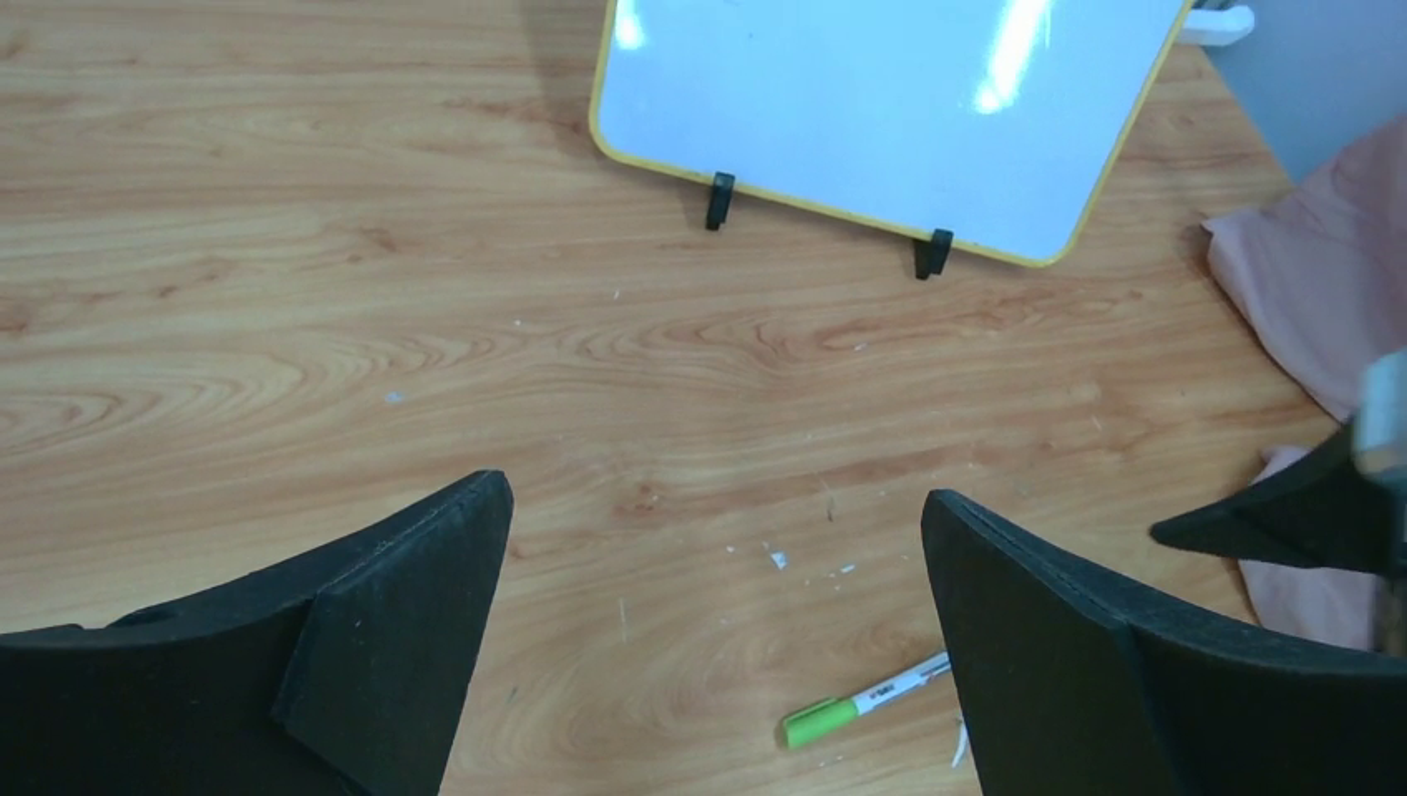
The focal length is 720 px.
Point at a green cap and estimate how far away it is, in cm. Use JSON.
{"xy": [833, 712], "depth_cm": 36.9}
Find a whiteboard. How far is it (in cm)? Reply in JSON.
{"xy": [916, 116], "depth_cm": 46.1}
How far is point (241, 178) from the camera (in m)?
0.43
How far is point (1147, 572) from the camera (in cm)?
46.0
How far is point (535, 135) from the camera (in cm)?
49.3
